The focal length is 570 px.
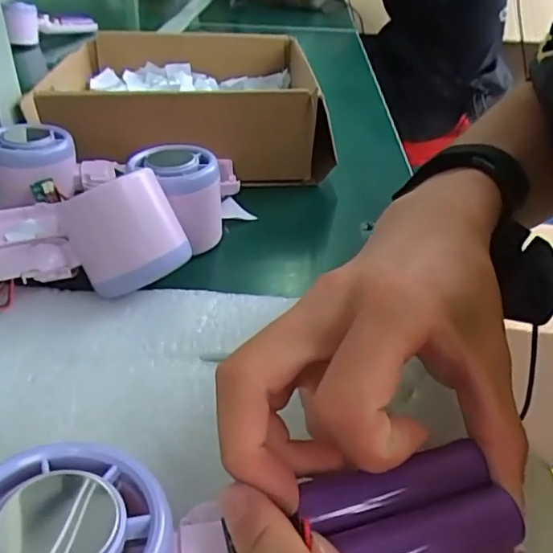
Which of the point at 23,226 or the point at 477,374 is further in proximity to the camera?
the point at 23,226

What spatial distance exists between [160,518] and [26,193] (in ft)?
0.899

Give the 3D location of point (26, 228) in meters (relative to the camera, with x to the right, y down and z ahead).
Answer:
(-0.153, -0.029, 0.348)

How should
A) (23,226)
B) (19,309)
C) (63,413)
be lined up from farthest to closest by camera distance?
(23,226)
(19,309)
(63,413)

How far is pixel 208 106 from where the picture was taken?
41.1cm

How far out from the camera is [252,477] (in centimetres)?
16.5

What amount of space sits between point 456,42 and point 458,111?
0.160 metres

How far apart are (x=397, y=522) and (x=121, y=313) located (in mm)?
176

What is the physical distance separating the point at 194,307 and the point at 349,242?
6.36 inches

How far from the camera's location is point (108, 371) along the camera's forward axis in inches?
10.18

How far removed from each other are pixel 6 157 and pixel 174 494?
248mm

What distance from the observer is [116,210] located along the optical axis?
0.983 feet

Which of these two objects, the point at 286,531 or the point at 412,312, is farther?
the point at 412,312

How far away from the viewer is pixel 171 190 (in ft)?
1.060

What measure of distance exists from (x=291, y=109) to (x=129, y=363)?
9.38 inches

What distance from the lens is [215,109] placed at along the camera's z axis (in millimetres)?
415

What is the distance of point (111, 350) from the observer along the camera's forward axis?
0.270 meters

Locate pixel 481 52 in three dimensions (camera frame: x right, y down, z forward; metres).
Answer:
(0.496, -0.540, 1.365)

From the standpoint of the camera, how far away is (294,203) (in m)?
0.425

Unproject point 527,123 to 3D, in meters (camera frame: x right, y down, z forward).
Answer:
(0.158, -0.097, 0.357)

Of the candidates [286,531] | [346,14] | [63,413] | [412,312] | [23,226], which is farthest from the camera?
[346,14]

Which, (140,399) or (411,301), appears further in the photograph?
(140,399)

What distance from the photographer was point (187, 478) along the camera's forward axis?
8.38 inches
